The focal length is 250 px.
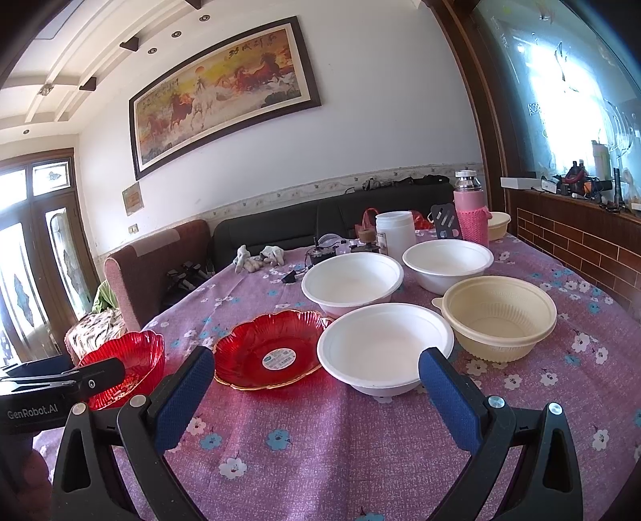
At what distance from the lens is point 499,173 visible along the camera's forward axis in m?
1.256

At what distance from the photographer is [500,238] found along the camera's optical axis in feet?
1.664

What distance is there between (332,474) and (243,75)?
2.320m

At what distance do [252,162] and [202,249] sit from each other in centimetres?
80.0

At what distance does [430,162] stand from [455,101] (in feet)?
2.034

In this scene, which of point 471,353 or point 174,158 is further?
point 174,158

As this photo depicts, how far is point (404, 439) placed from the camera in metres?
0.158

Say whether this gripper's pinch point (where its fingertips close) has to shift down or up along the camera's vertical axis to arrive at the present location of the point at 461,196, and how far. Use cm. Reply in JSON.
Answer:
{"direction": "up", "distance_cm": 19.9}

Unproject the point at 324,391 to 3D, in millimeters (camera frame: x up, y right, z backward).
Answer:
(-117, 8, -232)

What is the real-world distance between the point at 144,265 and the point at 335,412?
1.477m

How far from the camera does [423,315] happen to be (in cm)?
25.2

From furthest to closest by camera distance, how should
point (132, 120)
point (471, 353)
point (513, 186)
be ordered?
point (132, 120)
point (513, 186)
point (471, 353)

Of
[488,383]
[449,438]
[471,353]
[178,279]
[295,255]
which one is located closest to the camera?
[449,438]

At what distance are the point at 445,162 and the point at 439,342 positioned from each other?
1861 millimetres

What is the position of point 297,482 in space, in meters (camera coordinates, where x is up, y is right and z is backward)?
(-0.156, -0.015, -0.138)

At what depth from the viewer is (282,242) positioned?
1.668 m

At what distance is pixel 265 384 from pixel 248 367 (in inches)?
1.83

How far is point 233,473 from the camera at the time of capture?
148mm

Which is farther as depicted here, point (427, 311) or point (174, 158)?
point (174, 158)

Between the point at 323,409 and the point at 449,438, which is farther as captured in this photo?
the point at 323,409

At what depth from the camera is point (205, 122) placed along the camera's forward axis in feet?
5.360

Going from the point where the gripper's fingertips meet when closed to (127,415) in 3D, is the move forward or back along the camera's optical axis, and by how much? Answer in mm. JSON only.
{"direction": "back", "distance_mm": 79}

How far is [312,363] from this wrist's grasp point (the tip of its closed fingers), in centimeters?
16.4

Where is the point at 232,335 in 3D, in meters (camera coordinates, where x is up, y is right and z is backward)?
(-0.084, -0.120, -0.329)

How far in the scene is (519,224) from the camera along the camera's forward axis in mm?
1061

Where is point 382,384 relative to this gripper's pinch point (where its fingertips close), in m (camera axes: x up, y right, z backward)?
(-0.046, 0.049, -0.043)

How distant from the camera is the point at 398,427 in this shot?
0.567ft
